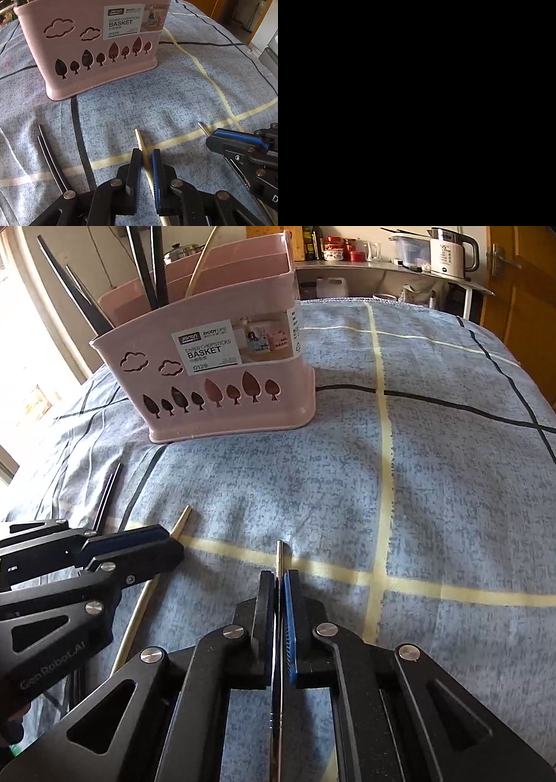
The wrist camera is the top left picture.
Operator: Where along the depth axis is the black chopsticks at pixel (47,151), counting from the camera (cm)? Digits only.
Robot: 11.6
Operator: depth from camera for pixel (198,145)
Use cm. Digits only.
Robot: 13.6
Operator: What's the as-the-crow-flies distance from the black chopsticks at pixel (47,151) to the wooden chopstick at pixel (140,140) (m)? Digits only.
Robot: 0.087
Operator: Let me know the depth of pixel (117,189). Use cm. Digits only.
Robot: 7.5
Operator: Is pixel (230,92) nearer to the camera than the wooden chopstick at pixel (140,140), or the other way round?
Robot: wooden chopstick at pixel (140,140)
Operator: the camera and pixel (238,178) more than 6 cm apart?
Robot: Yes
